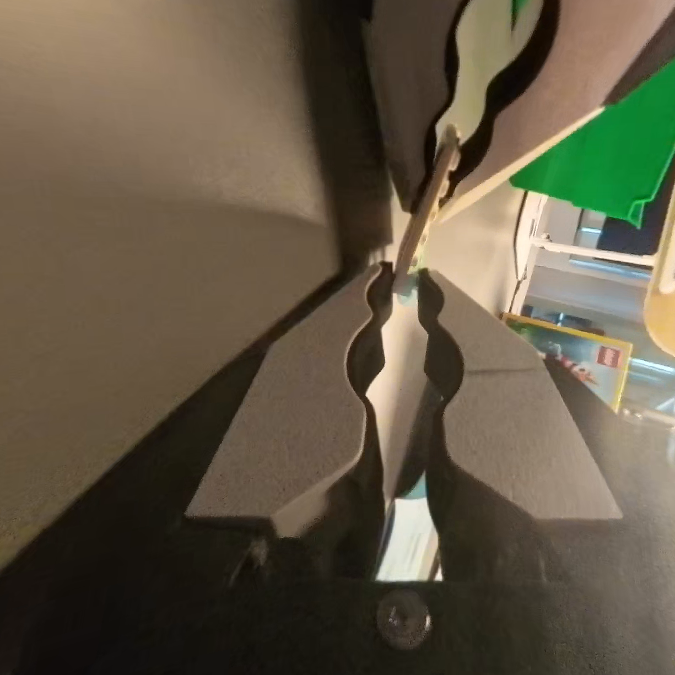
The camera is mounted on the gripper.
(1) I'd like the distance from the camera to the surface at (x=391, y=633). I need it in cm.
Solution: 5.4 cm
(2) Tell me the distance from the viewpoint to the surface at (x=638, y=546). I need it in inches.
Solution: 2.2 in
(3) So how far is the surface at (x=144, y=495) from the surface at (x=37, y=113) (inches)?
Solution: 2.1 in
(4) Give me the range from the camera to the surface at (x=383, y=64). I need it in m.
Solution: 0.102 m
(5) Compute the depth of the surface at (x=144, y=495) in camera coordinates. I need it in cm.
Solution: 7.6 cm
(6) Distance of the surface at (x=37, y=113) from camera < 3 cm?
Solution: no
